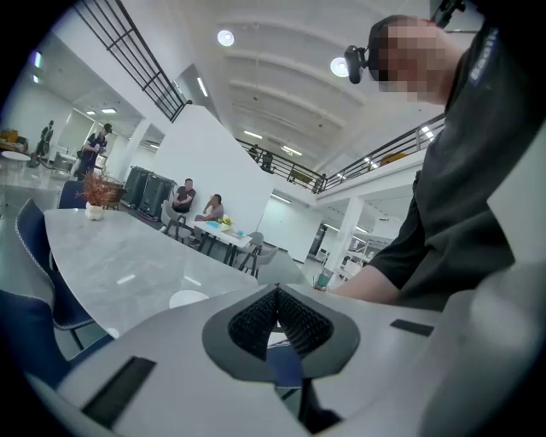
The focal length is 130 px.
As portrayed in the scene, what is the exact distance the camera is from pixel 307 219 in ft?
17.181

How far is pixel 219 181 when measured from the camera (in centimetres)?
300.0

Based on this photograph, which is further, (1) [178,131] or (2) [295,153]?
(2) [295,153]

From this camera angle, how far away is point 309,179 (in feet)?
15.800

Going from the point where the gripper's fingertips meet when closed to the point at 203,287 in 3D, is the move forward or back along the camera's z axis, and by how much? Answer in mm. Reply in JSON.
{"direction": "forward", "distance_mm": 345}

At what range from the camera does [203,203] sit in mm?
2947

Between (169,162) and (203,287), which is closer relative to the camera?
(203,287)

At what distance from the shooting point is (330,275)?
2.114 meters

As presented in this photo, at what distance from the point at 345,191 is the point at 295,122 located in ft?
12.731

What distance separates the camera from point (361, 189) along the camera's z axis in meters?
2.363

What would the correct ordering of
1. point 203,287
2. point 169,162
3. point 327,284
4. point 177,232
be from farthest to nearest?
point 169,162 → point 327,284 → point 177,232 → point 203,287

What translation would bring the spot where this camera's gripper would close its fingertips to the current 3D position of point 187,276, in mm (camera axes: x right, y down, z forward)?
(-383, 190, 356)

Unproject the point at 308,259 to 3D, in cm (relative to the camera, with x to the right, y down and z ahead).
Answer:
(142.4, 166.6, 520.6)

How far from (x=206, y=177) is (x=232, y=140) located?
1.185 m

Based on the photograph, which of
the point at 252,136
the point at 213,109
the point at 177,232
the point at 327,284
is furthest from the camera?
the point at 252,136

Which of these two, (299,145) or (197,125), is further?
(299,145)

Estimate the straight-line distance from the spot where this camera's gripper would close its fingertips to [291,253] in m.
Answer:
5.269

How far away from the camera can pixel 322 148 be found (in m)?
5.332

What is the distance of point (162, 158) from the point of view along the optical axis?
9.221 ft

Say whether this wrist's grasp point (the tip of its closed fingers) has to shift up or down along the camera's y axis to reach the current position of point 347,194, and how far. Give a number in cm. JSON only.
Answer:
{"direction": "up", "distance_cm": 67.1}

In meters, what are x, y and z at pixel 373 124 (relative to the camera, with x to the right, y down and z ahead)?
(2.765, -2.681, 2.586)

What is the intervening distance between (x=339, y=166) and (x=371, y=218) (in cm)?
285.7

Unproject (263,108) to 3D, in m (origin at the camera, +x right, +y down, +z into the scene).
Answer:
(-0.483, -4.702, 4.460)

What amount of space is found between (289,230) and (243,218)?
250.1cm

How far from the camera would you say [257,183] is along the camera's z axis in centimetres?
315.8

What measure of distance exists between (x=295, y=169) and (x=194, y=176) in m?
3.543

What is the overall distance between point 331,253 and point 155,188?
13.887ft
